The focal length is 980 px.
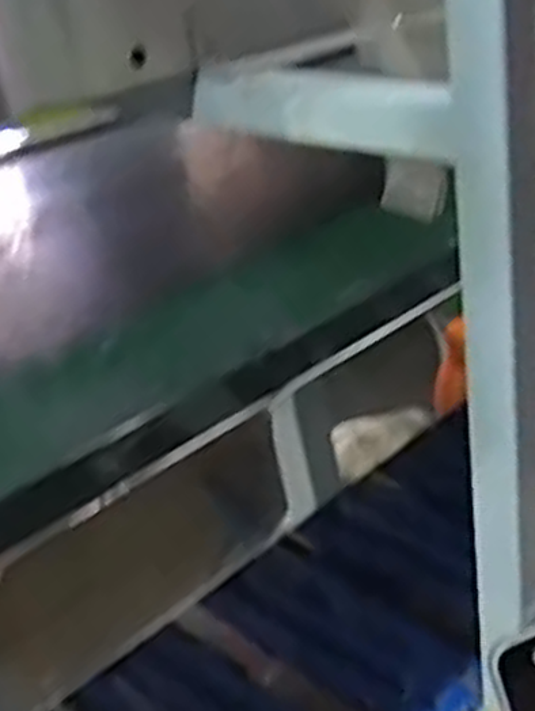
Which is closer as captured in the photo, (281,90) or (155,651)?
(281,90)

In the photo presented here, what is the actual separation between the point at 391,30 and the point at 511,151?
101mm

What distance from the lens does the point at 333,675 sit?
84.0cm

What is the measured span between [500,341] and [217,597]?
459 millimetres

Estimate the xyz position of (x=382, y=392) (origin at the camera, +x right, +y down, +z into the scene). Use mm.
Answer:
(126, 41, 1074)

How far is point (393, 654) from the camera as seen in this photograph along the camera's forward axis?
82.5cm

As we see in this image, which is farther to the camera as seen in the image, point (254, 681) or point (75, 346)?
point (254, 681)

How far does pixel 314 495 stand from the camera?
67.7 centimetres

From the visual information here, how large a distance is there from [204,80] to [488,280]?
0.215 m

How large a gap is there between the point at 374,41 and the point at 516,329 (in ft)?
0.551

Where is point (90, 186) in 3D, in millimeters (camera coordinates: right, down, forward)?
(-170, -164, 962)

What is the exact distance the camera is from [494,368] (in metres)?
0.503

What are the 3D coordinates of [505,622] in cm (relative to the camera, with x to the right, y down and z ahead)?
(14.1, 15.7, 57.5)

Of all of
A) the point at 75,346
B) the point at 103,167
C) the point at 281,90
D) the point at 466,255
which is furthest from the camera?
the point at 103,167

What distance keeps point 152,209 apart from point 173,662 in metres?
0.417

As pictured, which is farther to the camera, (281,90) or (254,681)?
(254,681)

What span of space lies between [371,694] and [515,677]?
0.291m

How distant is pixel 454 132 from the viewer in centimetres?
45.6

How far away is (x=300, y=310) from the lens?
2.101ft

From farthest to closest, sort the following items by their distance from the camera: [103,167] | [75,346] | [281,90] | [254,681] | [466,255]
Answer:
[103,167], [254,681], [75,346], [281,90], [466,255]

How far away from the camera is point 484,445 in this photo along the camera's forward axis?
533mm

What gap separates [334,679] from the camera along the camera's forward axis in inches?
33.03

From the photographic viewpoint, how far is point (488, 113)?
0.439 m
